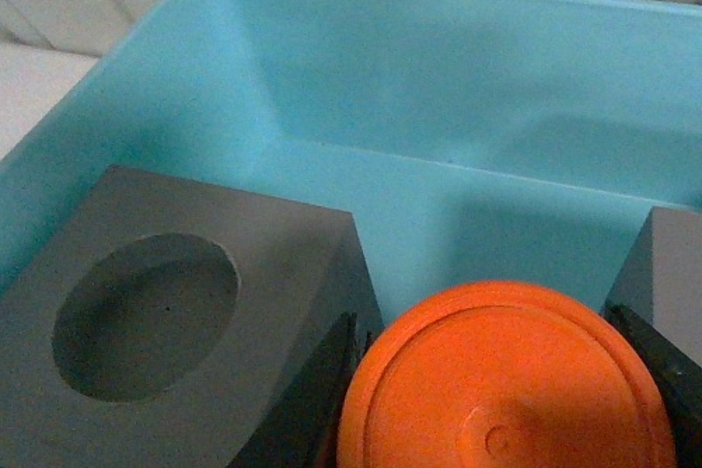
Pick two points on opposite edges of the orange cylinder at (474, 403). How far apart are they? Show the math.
Physical size ≈ 4.4 cm
Endpoints: (345, 403), (662, 403)
Size in pixels = 662 - 345 = 317 px
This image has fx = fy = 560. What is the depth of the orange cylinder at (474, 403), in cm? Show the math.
Depth = focal length × physical size / size in pixels = 560 × 4.4 / 317 = 7.8 cm
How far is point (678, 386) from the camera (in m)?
0.075
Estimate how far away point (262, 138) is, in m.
0.300
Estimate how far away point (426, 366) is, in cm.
8.2
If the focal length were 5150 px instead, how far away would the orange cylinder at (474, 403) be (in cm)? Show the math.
Depth = focal length × physical size / size in pixels = 5150 × 4.4 / 317 = 71.5 cm
